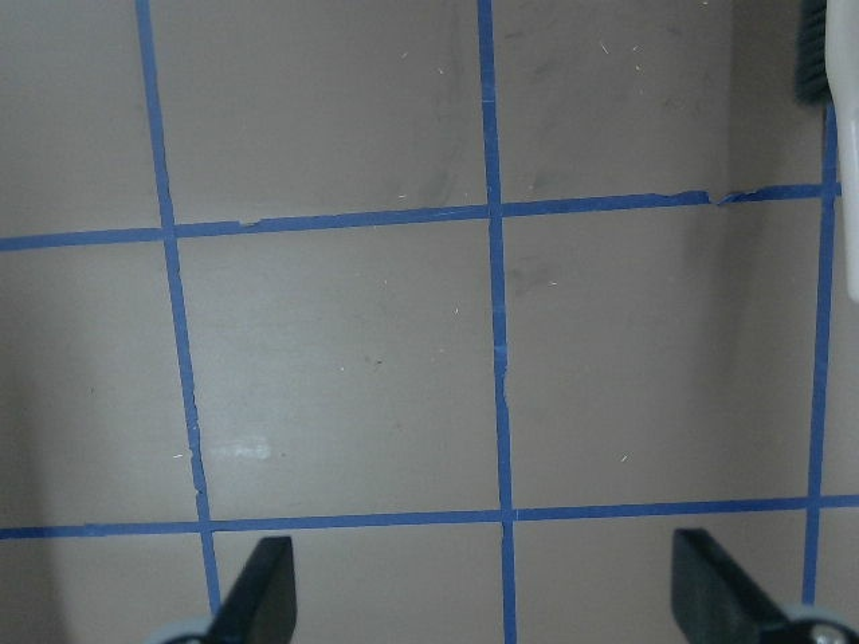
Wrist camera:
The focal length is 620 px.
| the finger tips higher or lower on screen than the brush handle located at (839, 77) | lower |
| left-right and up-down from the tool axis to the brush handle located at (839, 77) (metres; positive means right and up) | +0.24, +0.19 |
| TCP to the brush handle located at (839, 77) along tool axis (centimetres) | 25 |
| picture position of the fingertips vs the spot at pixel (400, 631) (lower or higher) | higher |
